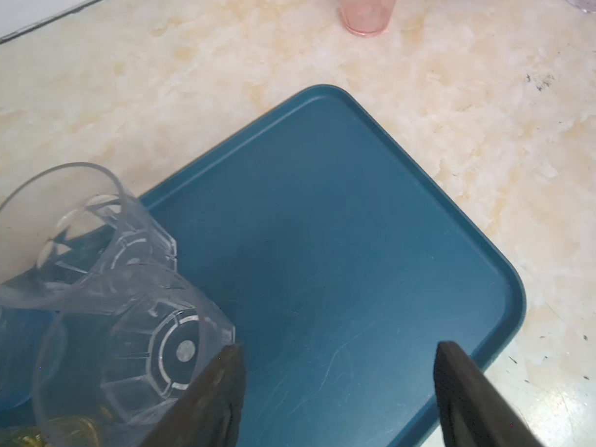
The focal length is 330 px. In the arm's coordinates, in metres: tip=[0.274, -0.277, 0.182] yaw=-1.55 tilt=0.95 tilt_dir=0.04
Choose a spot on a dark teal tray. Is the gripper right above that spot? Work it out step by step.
Dark teal tray: pixel (348, 269)
Going straight down, the gripper lands at: (339, 363)
Offset right in the image ~ 0.007 m
Offset up in the image ~ 0.063 m
Image right, in the arm's axes = (cos(yaw), sin(yaw)) = (cos(-1.55), sin(-1.55)) = (0.021, -1.000)
Image up, in the arm's axes = (-sin(yaw), cos(yaw)) = (1.000, 0.021)
Move = offset right * image right + offset up * image up = 0.007 * (0.021, -1.000) + 0.063 * (1.000, 0.021) = (0.063, -0.006) m
Goal = tip + move = (0.274, -0.277) + (0.063, -0.006) = (0.337, -0.283) m
Distance to move = sqrt(0.063**2 + (-0.006)**2) = 0.063 m
Lined up (within 0.02 m)? 0.063 >= 0.02, so no
